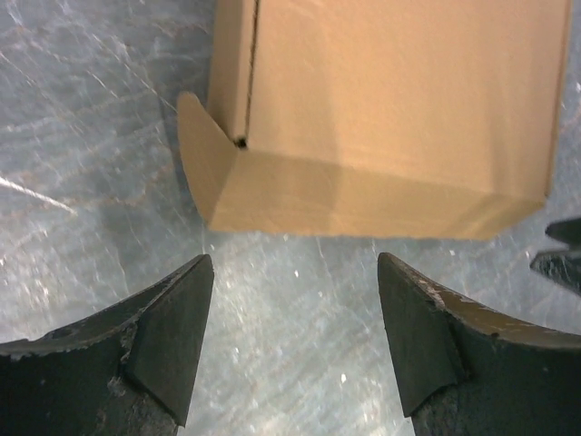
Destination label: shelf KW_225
How far does the camera sit from the box located at [391, 118]? Answer in a sentence.
Looking through the camera, the box located at [391, 118] is about 19.2cm away.

Which is the more faraway one, point [242, 46] or point [175, 363]? Answer in a sentence.
Given point [242, 46] and point [175, 363], the farther one from the lens is point [242, 46].

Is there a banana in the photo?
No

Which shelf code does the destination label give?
The label gives shelf KW_225.

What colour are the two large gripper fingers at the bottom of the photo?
Black

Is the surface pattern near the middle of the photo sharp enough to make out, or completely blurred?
Sharp enough to make out

